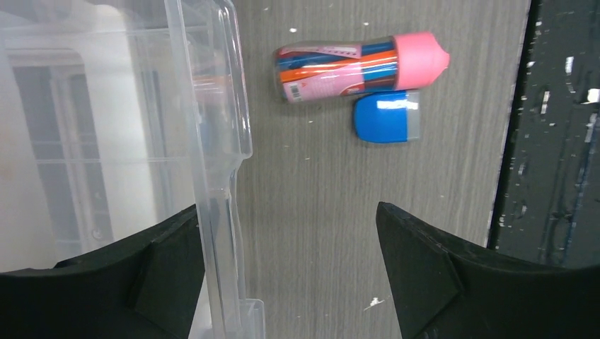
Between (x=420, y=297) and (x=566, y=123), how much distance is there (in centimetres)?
26.3

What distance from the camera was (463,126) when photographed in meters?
0.269

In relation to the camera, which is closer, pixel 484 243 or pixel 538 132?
pixel 538 132

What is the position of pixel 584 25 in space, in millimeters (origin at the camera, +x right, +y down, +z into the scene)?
(226, -115, 242)

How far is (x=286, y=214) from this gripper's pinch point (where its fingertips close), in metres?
0.158

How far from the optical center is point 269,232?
311 millimetres

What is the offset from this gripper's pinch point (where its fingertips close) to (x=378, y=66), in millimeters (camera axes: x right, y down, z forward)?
(62, -96, 79)

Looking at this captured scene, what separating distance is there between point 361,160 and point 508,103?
0.441ft

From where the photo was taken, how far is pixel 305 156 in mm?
290

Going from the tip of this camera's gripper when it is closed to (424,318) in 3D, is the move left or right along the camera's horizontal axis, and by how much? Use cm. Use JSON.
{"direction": "right", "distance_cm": 4.2}

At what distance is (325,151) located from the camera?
0.286m

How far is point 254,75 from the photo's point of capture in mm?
277

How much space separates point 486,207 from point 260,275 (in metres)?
0.233

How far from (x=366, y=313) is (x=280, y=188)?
163mm

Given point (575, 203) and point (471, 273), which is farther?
point (575, 203)

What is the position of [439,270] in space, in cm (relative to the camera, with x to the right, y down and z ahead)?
(3.8, 2.8, 8.4)

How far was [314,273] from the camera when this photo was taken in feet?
1.039

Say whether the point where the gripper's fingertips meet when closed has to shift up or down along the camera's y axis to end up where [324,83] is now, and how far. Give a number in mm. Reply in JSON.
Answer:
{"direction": "up", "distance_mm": 84}

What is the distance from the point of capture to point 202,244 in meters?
0.131

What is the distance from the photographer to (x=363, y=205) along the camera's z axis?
0.967 ft

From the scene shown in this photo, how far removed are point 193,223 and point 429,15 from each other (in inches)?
9.84

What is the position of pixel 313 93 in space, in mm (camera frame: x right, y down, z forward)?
(11, -60, 239)

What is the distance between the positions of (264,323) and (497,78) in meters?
0.331

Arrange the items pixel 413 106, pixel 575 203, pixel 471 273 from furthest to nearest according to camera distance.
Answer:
1. pixel 575 203
2. pixel 413 106
3. pixel 471 273

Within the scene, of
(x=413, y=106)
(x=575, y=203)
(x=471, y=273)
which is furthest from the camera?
(x=575, y=203)

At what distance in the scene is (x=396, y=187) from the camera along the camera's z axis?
11.33 inches

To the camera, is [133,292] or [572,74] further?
[572,74]
